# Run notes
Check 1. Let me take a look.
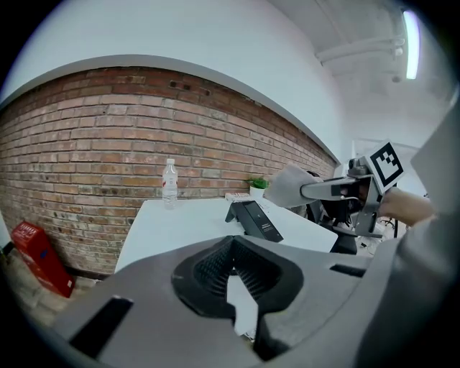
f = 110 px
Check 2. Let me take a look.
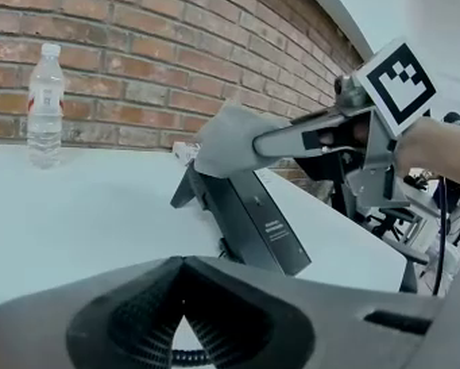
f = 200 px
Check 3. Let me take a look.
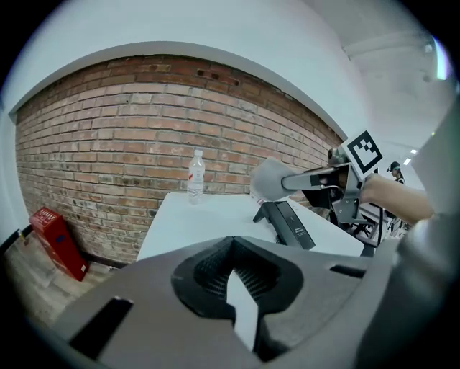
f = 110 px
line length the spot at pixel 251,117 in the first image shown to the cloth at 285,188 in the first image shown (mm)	660
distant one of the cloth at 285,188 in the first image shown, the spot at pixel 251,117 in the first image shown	spot at pixel 251,117 in the first image shown
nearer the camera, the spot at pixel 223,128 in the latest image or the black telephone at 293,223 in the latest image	black telephone at 293,223 in the latest image
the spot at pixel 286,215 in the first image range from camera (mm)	574
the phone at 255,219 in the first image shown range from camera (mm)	362
